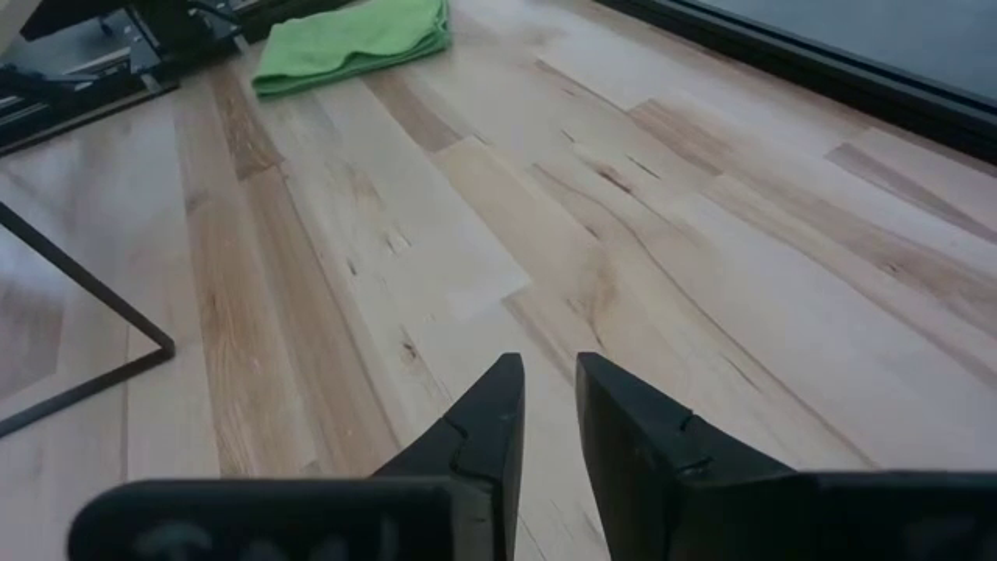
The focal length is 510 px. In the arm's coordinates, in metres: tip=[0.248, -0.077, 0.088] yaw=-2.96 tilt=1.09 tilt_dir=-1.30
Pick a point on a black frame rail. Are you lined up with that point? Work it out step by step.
Black frame rail: at (50, 405)
Spot straight below the gripper: (578, 520)
Error right in the image ≈ -0.285 m
Error up in the image ≈ 0.075 m
Image right, in the arm's axes = (cos(yaw), sin(yaw)) = (cos(-2.96), sin(-2.96)) = (-0.984, -0.181)
Image up, in the arm's axes = (-sin(yaw), cos(yaw)) = (0.181, -0.984)
Move = error right × image right + error up × image up = -0.285 × (-0.984, -0.181) + 0.075 × (0.181, -0.984) = (0.294, -0.022) m
New position = tip + move = (0.248, -0.077) + (0.294, -0.022) = (0.542, -0.099) m
Length of the move = √(0.294² + (-0.022)²) = 0.295 m
Lined up (within 0.02 m)? 0.295 ≥ 0.02, so no
